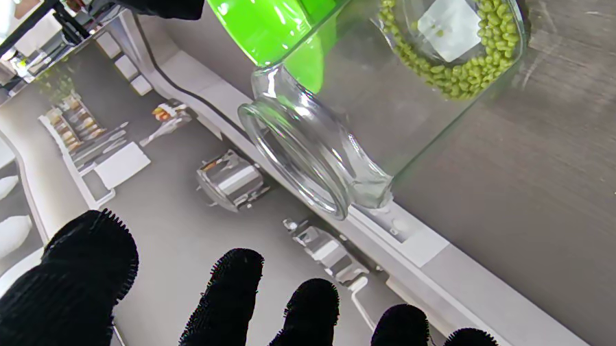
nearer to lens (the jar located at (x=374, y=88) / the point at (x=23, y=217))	the jar located at (x=374, y=88)
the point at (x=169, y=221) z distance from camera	63.8 cm
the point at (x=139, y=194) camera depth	68.7 cm
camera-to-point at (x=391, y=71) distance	23.8 cm
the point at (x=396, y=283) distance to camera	50.3 cm
